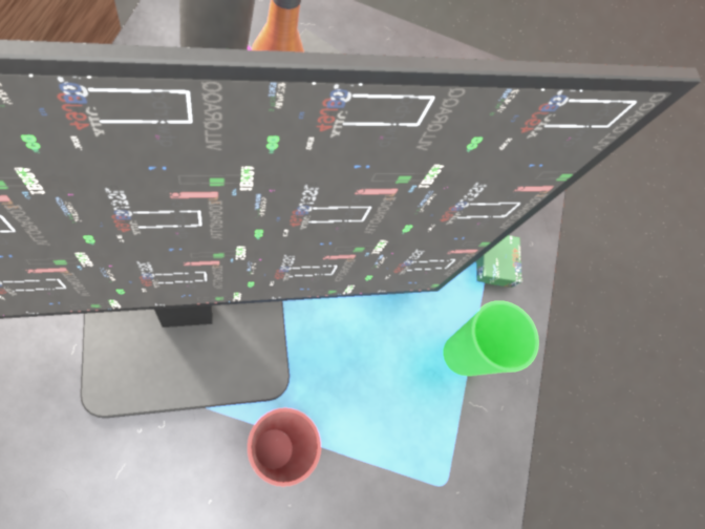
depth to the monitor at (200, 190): 27 cm
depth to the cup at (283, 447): 55 cm
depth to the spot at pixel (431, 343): 64 cm
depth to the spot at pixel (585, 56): 210 cm
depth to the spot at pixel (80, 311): 43 cm
